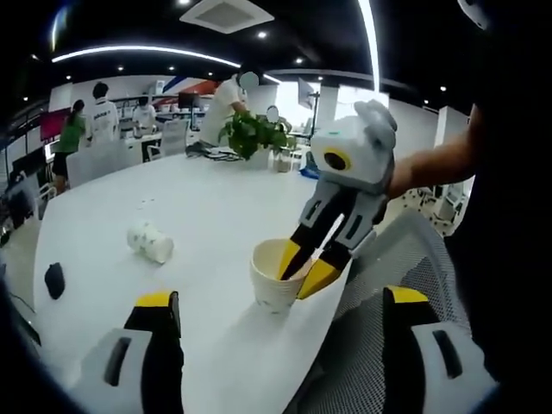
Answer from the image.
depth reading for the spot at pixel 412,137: 398.4 cm
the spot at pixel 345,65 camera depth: 352.0 cm
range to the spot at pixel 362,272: 34.9 cm
